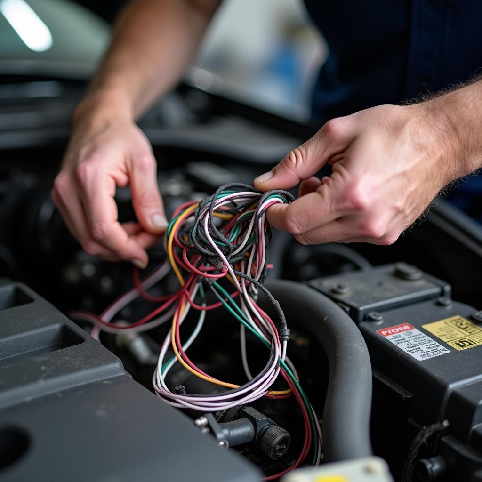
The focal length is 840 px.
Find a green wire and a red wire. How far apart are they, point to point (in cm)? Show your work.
Green wire: pixel (249, 327), depth ≈ 66.1 cm
Red wire: pixel (201, 272), depth ≈ 64.9 cm
Offset across the image ≈ 5.8 cm
Depth offset = 66.1 - 64.9 = 1.2 cm
Distance = √(offset across the image² + depth offset²) = √(5.8² + 1.2²) = 5.9 cm
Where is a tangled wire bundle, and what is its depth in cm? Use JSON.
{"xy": [200, 272], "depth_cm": 64.9}
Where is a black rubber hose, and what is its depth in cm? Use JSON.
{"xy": [341, 363], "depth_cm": 61.5}
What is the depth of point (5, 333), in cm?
65.1
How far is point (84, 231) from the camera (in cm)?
80.1
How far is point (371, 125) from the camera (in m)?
0.634
